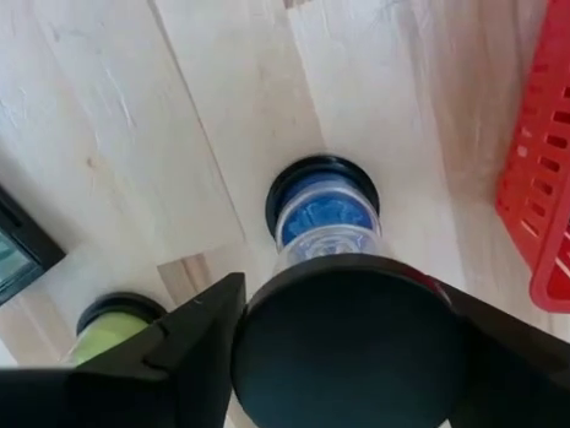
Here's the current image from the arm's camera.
[request] How far apart are the jaw tips and the black-lidded jar at pixel (347,356), in mm?
[reply] Approximately 37 mm.
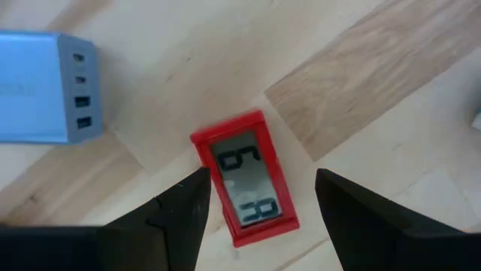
[request] How far apart are the jaw tips and the blue charger, in mm?
[reply] Approximately 95 mm.
